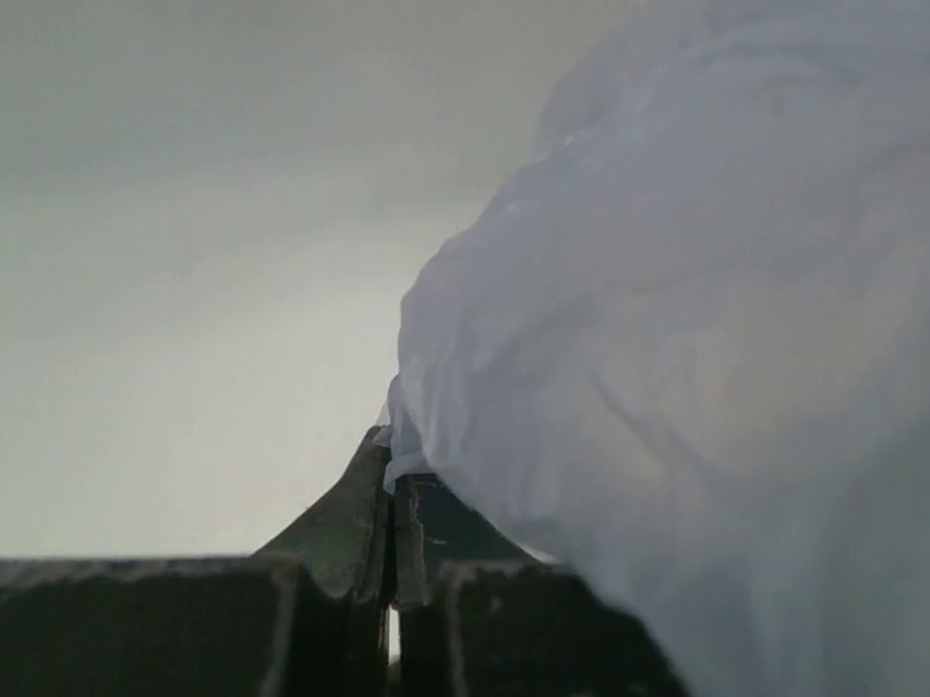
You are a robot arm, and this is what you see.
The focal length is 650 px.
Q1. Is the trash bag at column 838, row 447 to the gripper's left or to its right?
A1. right

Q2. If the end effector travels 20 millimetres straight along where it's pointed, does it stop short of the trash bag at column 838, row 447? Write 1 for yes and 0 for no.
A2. 1

